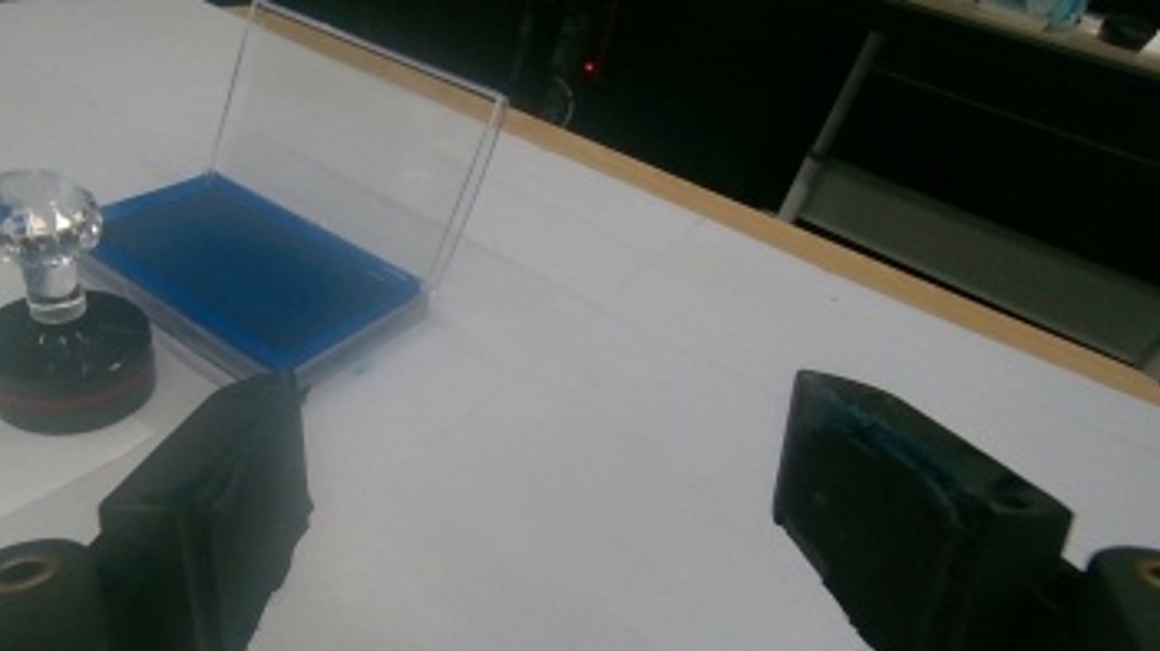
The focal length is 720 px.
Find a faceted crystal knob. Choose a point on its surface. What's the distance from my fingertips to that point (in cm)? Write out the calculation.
Where the fingertips would meet: pixel (541, 438), depth ≈ 11.2 cm
Faceted crystal knob: pixel (31, 213), depth ≈ 20.0 cm
Forward = object depth − fingertip depth = 20.0 − 11.2 = 8.8 cm
Right of the fingertips ≈ -13.6 cm
Down from the fingertips ≈ -5.8 cm
Straight-line distance = √(forward² + right² + down²) = √(8.8² + (-13.6)² + (-5.8)²) = 17.2 cm
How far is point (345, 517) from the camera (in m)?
0.226
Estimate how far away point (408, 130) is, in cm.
30.8
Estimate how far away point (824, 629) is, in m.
0.228
